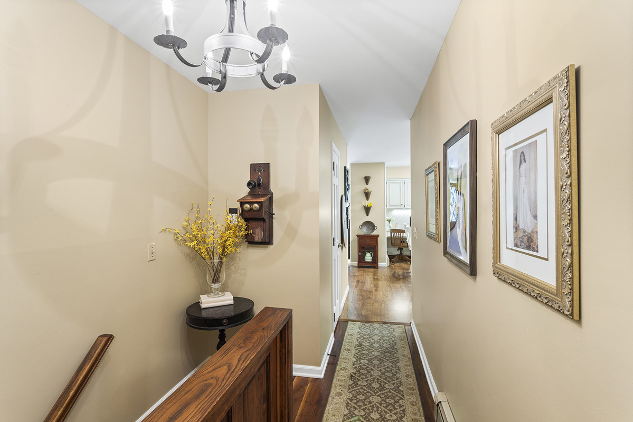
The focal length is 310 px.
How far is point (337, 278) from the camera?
12.7 ft

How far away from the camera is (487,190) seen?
128 cm

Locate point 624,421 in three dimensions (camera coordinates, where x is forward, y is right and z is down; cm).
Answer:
(58, 57, 39)

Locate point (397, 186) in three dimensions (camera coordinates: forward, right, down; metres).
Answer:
(8.33, 2.18, -0.66)

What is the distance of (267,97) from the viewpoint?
2727mm

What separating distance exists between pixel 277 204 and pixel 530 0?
211 centimetres

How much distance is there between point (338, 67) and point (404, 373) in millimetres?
2595

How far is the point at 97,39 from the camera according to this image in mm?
1746

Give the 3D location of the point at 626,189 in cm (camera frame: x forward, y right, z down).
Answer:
(57, 57, -4)

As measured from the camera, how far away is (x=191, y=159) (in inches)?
102

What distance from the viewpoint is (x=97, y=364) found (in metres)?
1.64

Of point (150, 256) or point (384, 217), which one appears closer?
point (150, 256)

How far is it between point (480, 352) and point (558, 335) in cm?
64

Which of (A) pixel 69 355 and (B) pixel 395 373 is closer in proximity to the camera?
(A) pixel 69 355

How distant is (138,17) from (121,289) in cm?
158

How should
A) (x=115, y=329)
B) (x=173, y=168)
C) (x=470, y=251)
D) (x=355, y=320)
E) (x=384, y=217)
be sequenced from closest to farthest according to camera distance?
(x=470, y=251), (x=115, y=329), (x=173, y=168), (x=355, y=320), (x=384, y=217)

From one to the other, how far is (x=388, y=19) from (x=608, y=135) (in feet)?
4.90

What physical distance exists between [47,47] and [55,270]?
3.53ft

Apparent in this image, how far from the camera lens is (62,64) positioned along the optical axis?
61.3 inches

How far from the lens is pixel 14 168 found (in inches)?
53.1

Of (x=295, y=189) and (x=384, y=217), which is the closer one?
(x=295, y=189)

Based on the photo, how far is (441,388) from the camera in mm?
2135

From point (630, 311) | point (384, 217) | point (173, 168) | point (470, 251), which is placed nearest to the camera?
point (630, 311)
